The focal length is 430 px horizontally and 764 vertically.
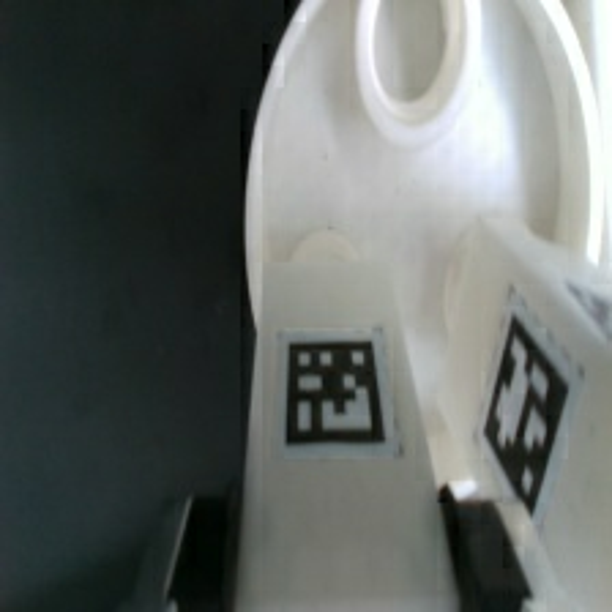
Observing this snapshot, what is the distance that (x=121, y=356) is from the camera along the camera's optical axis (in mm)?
181

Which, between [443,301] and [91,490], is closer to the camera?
[443,301]

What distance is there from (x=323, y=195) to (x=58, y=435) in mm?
135

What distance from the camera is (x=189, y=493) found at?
7.55 inches

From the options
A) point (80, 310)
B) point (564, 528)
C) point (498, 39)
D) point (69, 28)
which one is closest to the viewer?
point (564, 528)

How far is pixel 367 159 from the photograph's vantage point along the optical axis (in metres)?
0.150

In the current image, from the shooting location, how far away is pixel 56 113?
0.533 ft

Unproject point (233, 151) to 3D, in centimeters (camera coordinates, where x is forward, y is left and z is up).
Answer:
(15.8, 2.8, 3.1)

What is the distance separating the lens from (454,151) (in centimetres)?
14.7

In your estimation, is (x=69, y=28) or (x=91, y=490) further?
(x=91, y=490)

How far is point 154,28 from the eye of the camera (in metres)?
0.152

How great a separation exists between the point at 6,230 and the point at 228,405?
0.320 feet

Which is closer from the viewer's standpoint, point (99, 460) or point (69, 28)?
point (69, 28)

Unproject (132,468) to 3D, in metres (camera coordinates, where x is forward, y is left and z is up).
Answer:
(0.192, 0.079, -0.042)

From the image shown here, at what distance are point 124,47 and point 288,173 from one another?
6.4 centimetres

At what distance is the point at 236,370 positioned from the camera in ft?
0.580

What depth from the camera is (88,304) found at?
0.178 meters

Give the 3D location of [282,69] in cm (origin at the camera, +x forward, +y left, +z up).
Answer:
(14.3, 0.9, 4.3)

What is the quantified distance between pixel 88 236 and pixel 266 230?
7.3 centimetres

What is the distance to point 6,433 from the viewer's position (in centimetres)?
19.6

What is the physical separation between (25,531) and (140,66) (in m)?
0.142

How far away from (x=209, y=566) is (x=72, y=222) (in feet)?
0.441

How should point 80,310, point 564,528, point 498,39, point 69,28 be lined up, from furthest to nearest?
point 80,310 > point 69,28 > point 498,39 > point 564,528
